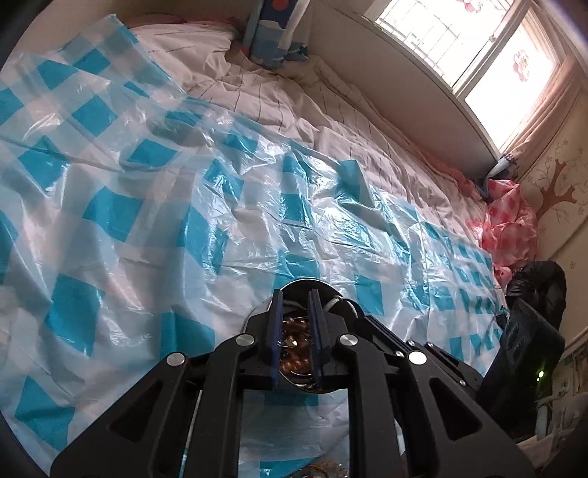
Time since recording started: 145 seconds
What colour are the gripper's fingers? Black
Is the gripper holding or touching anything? Its fingers are at a round, dark metal container, but it isn't clear whether they are gripping it.
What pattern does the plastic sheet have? It has a checked pattern of blue and whitish squares.
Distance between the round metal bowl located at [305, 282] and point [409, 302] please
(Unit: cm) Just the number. 21.3
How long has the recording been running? The recording has been running for 145 seconds.
